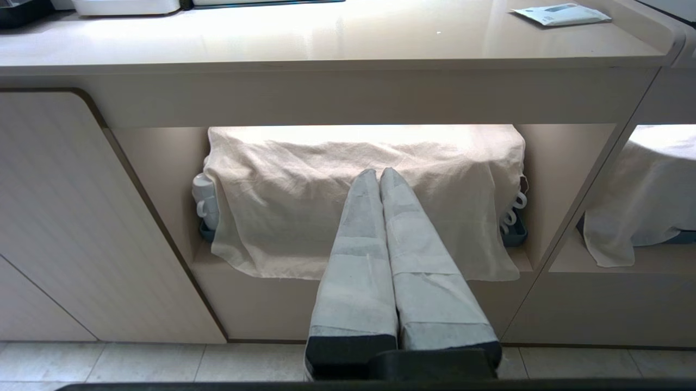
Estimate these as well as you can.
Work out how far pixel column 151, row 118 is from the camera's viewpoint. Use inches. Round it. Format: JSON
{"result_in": 22}

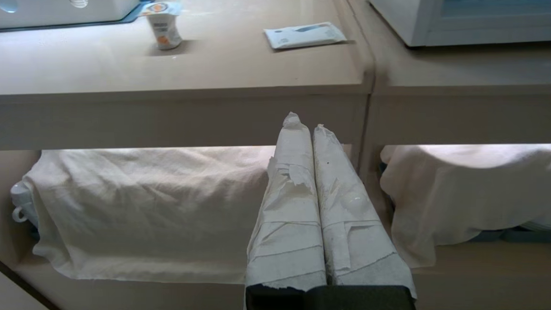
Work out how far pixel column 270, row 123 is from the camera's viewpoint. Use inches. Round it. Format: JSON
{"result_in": 18}

